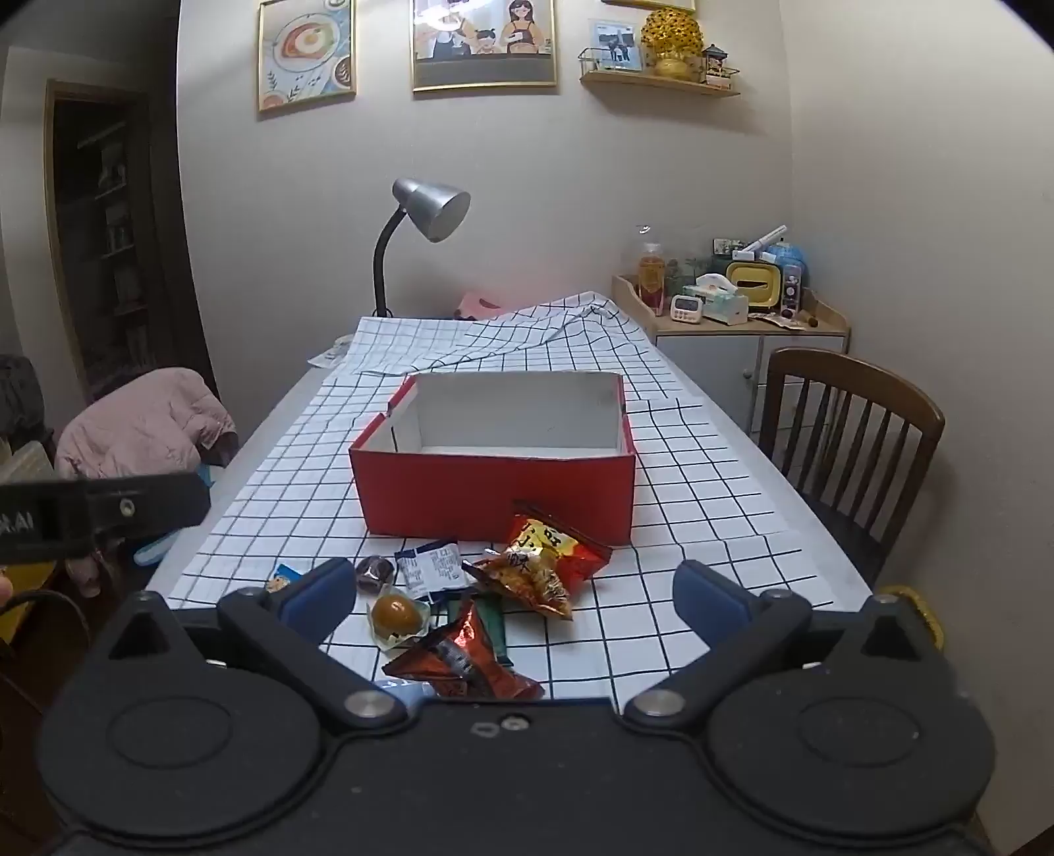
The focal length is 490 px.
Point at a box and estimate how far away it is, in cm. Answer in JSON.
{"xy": [455, 423], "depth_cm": 68.1}
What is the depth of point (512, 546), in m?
0.41
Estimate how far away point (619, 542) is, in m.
0.49
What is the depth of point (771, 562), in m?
0.44
